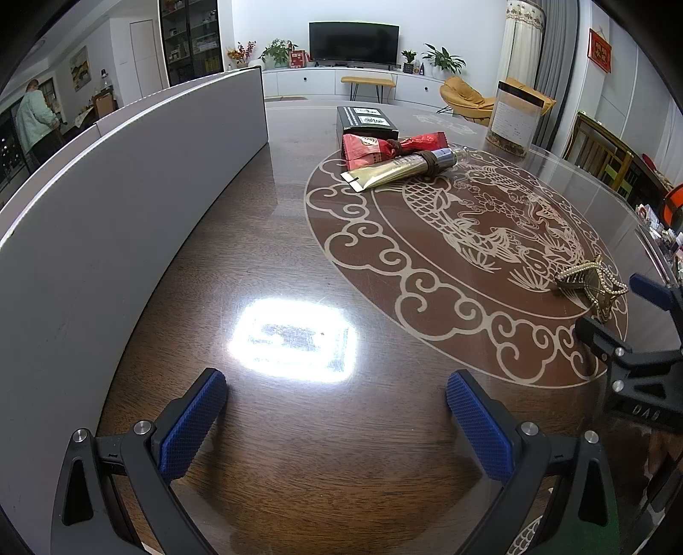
Of the grey partition @ (128, 192) and the gold tube @ (401, 167), the more distant from the viewpoint is the gold tube.
The dark wooden table @ (273, 239) has a depth from the camera of sixteen centimetres.
Of pixel (421, 338) and the red packet @ (376, 147), the one sitting further away is the red packet @ (376, 147).
Measured in 3D, the distance from the black box @ (366, 122) to the large round medallion @ (465, 256) is seventeen centimetres.
As the crow flies, the grey partition @ (128, 192) to the red packet @ (376, 147) is twenty centimetres.
Looking through the camera, the black box @ (366, 122) is about twenty-two centimetres away.
The depth of the large round medallion @ (465, 256) is sixteen centimetres.
